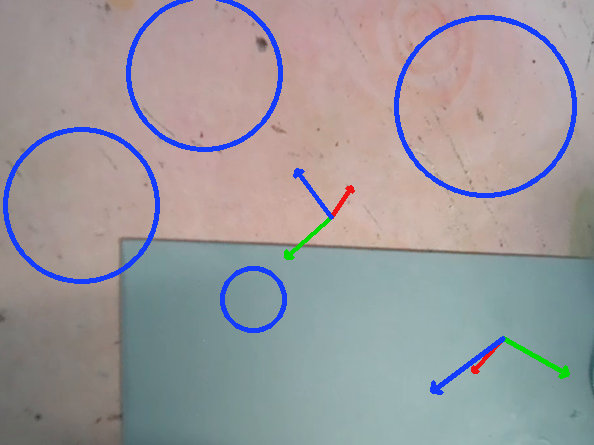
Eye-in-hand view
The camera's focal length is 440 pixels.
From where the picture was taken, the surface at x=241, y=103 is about 111 mm away.
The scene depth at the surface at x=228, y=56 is 112 mm.
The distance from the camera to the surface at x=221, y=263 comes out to 99 mm.
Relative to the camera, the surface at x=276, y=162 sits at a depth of 111 mm.
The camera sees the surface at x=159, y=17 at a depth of 107 mm.
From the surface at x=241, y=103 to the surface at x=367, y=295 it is 54 mm.
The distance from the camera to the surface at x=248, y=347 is 97 mm.
